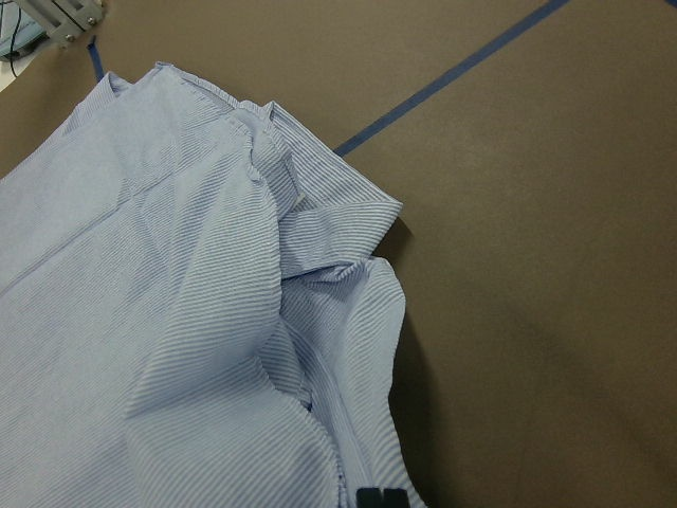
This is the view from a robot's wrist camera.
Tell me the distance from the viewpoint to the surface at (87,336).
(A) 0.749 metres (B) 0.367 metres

B

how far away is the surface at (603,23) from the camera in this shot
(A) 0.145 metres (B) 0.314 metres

B

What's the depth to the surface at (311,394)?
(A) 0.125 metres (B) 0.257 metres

B

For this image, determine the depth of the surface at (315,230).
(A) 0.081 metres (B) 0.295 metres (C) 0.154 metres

B

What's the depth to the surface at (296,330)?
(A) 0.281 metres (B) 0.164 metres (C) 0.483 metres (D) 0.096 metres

A

